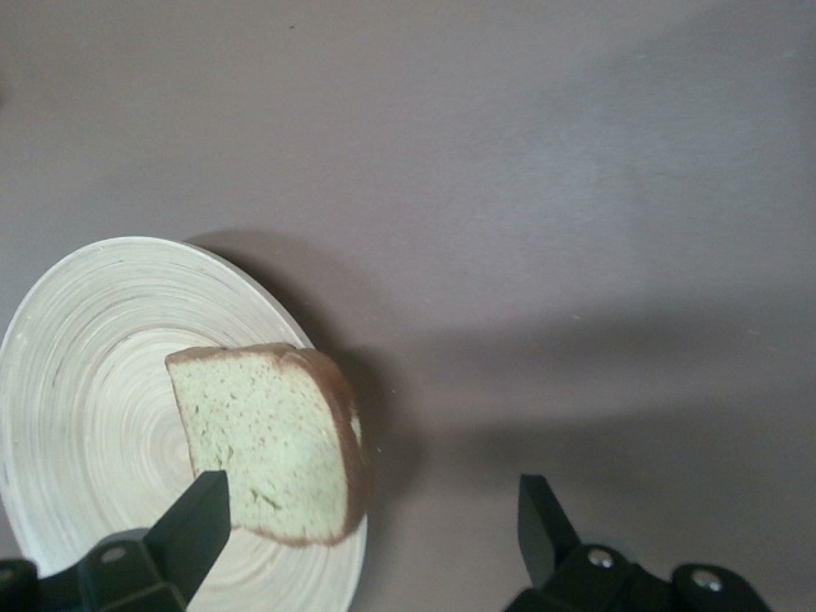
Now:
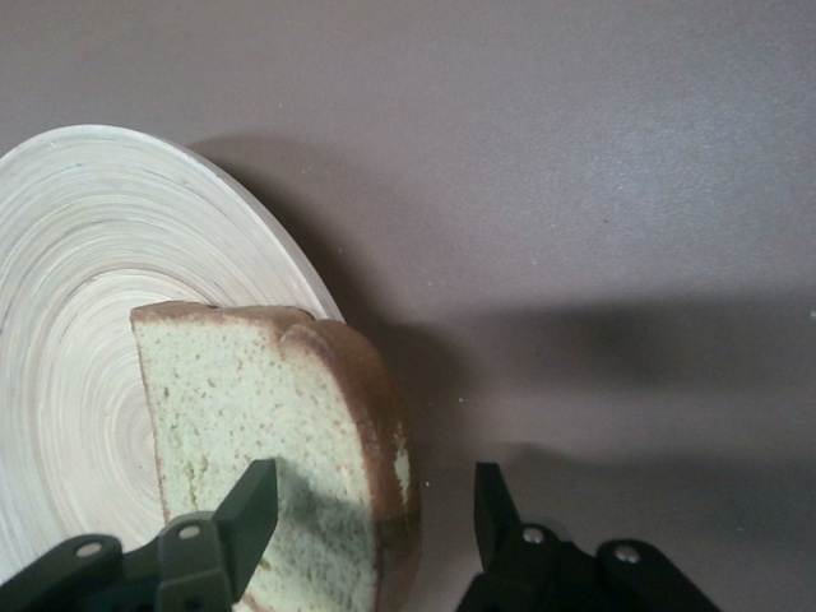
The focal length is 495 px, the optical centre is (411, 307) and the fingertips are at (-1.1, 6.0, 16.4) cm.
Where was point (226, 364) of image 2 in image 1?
[243, 382]
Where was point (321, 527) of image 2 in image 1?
[313, 468]
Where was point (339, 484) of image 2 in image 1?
[321, 440]
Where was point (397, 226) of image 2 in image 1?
[342, 284]
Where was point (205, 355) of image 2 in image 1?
[228, 379]
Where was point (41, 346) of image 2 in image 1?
[86, 392]
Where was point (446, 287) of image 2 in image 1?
[377, 320]
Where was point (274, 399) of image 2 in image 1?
[278, 398]
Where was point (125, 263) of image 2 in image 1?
[154, 324]
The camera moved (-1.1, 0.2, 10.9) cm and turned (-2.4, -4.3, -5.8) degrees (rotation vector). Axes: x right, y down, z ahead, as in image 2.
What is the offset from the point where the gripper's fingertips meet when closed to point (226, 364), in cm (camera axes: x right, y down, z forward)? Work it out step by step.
Same point in image 1: (243, 382)
Lens distortion: small
With the camera's turn undone = (243, 382) rotated by (2.4, 4.3, 5.8) degrees = (279, 344)
Parallax in x = 279 − 226 = 53 px
Pixels from centre = 279 − 411 = -132 px
Depth = (focal length × move right − pixels from centre × move ahead) ÷ parallax = (495 × (-1.1) − (-132) × 10.9) ÷ 53 = (-544.5 − (-1438.8)) ÷ 53 = 894.3 ÷ 53 = 16.9 cm
Right of the camera = (x − centre x) × depth ÷ focal length = (226 − 411) × 16.9 ÷ 495 = -6.3 cm
Down from the camera = (y − centre y) × depth ÷ focal length = (364 − 307) × 16.9 ÷ 495 = 1.9 cm
From the fingertips = (right, down, depth) − fingertips = (-6.3, 1.9, 16.9) − (-1.1, 6.0, 16.4) = (-5.2, -4.1, 0.5) cm
Would closing now pinch that exact spot? no
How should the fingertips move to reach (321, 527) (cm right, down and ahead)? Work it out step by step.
Same point in image 1: (313, 468)
Lens distortion: small
With the camera's turn undone = (313, 468) rotated by (2.4, 4.3, 5.8) degrees = (338, 435)
Parallax in y = 435 − 527 = -92 px
Pixels from centre = 435 − 307 = 128 px
Depth = (focal length × move down − pixels from centre × move ahead) ÷ parallax = (495 × 0.2 − 128 × 10.9) ÷ (-92) = (99 − 1395.2) ÷ (-92) = -1296.2 ÷ (-92) = 14.1 cm
Right of the camera = (x − centre x) × depth ÷ focal length = (321 − 411) × 14.1 ÷ 495 = -2.6 cm
Down from the camera = (y − centre y) × depth ÷ focal length = (527 − 307) × 14.1 ÷ 495 = 6.3 cm
From the fingertips = (right, down, depth) − fingertips = (-2.6, 6.3, 14.1) − (-1.1, 6.0, 16.4) = (-1.5, 0.3, -2.3) cm
Would closing now pinch that exact spot? yes
